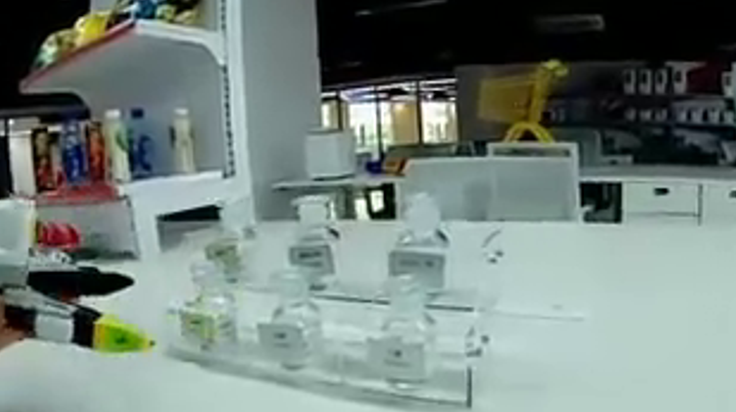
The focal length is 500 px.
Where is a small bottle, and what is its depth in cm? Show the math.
Pixel: (291, 336)
Endpoints: (290, 270), (290, 367)
Span in pixels = 367 - 270 = 97 px
Actual span ~ 8.9 cm
Distance from the camera = focal length * actual span / span in pixels = 500 * 8.9 / 97 = 45.9 cm
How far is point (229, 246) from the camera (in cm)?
52.3
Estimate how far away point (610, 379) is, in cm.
39.2
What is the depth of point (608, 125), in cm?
478.0
